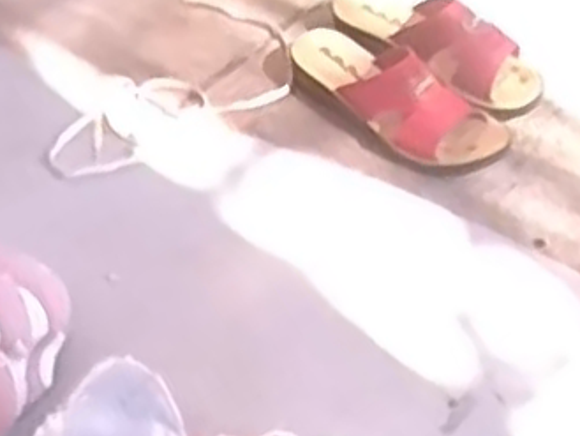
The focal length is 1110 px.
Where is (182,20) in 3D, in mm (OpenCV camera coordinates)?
(-110, -202, 1146)

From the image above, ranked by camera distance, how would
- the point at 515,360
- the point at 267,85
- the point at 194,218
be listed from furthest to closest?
the point at 267,85, the point at 194,218, the point at 515,360

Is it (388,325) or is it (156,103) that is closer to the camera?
(388,325)

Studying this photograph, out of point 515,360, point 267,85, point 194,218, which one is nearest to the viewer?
point 515,360

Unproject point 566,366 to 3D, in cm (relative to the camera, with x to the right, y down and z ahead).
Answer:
(21.6, 11.6, 86.2)

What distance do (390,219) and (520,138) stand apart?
155 millimetres

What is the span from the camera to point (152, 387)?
2.071ft

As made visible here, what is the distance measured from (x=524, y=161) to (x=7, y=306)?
476mm

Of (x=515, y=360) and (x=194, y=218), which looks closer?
(x=515, y=360)

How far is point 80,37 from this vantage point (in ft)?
3.700

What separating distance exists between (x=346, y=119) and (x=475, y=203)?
145mm

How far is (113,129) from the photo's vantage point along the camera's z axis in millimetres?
1029

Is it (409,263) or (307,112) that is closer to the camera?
(409,263)

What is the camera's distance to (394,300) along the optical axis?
91.0 cm

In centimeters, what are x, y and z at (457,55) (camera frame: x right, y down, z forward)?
(15.7, -15.2, 103.3)

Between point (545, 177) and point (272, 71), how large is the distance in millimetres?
283

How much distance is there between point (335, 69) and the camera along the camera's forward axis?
3.441 feet

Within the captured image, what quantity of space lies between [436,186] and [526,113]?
121mm

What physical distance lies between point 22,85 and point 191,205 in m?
0.218

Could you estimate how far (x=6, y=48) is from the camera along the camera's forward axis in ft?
3.590

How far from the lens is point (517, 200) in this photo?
98.6 cm

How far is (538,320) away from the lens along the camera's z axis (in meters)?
0.889

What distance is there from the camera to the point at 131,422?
0.627 metres
